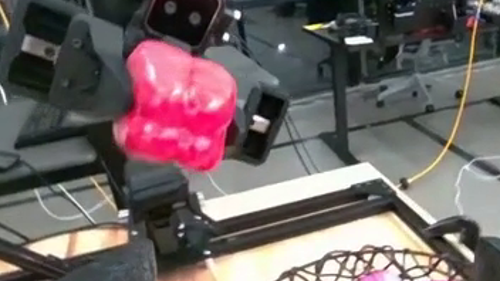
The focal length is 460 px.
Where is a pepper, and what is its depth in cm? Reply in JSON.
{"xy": [176, 102], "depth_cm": 23.1}
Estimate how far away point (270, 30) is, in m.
3.63
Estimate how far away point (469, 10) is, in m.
2.37
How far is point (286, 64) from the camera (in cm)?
375.8
